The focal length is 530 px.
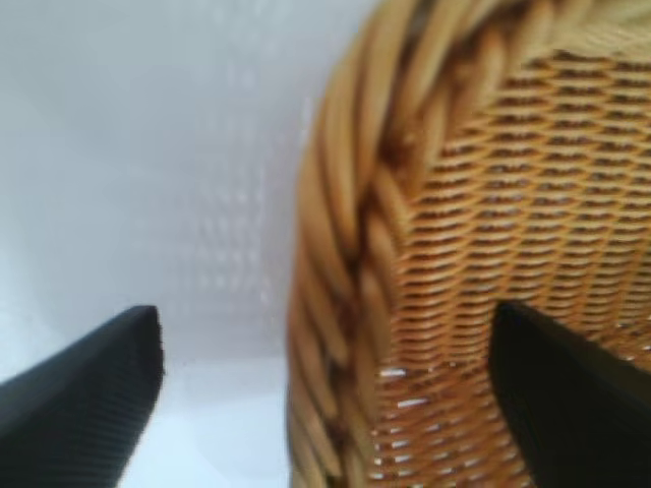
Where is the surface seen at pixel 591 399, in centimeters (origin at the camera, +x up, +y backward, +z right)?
(-2.6, -8.3, 4.1)

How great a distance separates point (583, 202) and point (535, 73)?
57 millimetres

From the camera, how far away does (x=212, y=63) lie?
13.9 cm

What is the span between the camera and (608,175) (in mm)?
186

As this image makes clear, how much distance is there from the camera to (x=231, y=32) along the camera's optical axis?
0.137 meters

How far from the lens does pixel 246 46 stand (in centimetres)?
14.0

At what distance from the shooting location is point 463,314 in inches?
7.85

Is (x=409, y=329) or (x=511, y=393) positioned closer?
(x=511, y=393)

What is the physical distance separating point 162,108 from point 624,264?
0.594 feet

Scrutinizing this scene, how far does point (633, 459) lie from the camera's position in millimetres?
72

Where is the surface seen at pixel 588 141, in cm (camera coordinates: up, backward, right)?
(3.0, -17.7, 8.6)

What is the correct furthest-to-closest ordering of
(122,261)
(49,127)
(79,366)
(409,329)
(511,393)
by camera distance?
(409,329) > (122,261) > (49,127) > (511,393) > (79,366)

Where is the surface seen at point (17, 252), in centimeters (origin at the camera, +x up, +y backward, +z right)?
(-0.6, -14.9, -8.8)

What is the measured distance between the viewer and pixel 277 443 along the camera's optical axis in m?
0.223

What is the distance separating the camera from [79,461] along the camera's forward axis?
0.087 meters

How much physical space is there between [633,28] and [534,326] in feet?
0.355

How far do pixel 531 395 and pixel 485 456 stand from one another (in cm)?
10.5

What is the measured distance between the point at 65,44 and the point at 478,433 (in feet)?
0.610

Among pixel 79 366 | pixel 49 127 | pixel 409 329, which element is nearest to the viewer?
pixel 79 366

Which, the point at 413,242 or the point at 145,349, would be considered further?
the point at 413,242

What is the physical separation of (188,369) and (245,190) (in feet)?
0.238

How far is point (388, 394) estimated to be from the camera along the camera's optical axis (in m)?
0.206

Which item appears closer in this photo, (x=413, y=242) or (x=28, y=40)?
(x=28, y=40)
